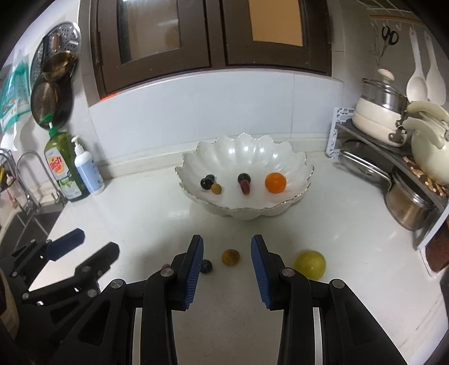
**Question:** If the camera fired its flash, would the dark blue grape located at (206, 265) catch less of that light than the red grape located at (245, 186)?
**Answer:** No

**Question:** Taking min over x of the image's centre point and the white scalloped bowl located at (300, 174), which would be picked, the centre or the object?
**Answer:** The centre

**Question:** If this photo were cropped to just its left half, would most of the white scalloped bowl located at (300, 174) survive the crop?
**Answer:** No

